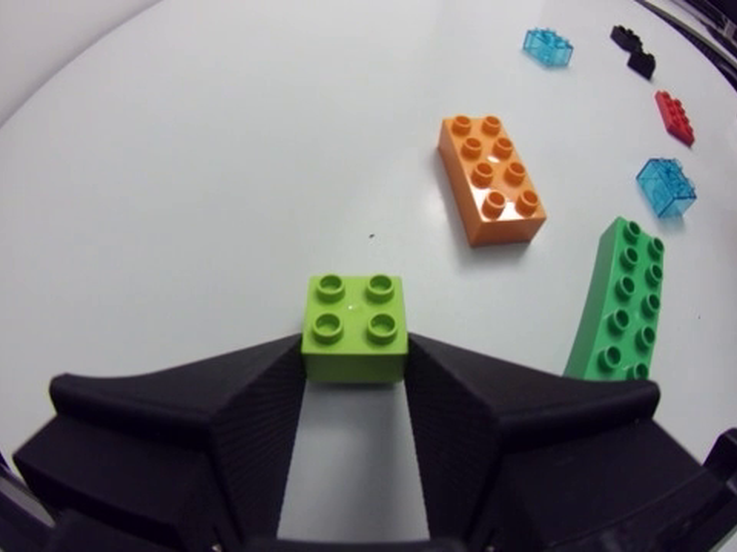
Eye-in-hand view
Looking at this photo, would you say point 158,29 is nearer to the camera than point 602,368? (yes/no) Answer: No.
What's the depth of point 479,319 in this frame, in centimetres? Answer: 13
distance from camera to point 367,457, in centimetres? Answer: 11
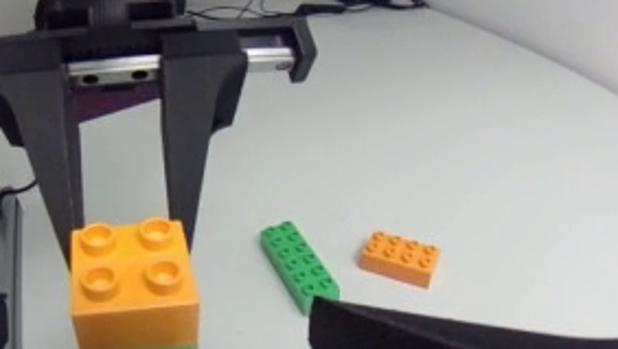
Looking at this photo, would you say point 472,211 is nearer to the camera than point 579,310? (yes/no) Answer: No.
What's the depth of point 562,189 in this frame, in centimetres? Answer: 51
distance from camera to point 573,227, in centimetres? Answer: 46
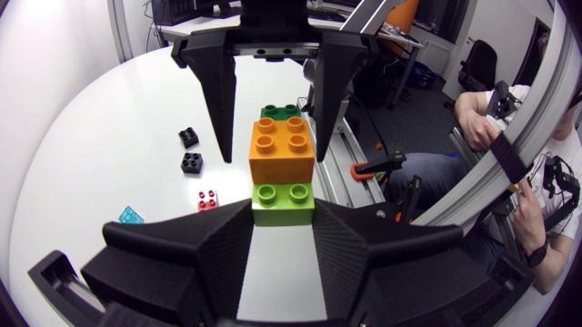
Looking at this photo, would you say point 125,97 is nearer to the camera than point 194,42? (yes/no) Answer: No.
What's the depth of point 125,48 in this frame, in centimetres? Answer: 63
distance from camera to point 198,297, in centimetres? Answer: 4
